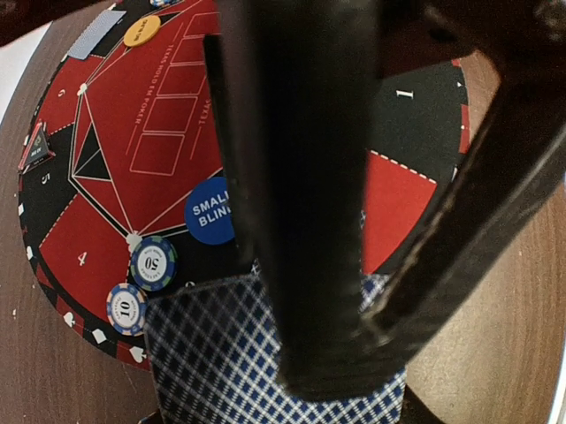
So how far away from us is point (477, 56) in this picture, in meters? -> 0.206 m
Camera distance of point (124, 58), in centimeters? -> 25.8 cm
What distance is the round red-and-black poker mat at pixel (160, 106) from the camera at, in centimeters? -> 23.3 cm
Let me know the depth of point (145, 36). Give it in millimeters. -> 255 mm
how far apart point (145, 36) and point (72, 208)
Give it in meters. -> 0.196 m
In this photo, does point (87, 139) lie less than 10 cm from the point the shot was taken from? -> no
